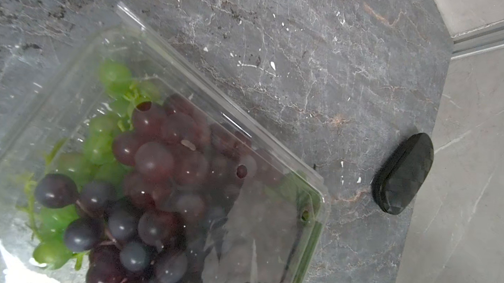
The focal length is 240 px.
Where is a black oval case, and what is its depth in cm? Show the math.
Pixel: (402, 174)
Edges: (387, 159), (421, 184)
Size in pixels = √((421 − 387)² + (184 − 159)²) = 42 px
Physical size ≈ 6.6 cm
Distance from the camera = focal length × physical size ÷ size in pixels = 240 × 6.6 ÷ 42 = 37.7 cm
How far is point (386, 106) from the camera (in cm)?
38.9
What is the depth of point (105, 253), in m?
0.133
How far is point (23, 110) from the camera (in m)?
0.157
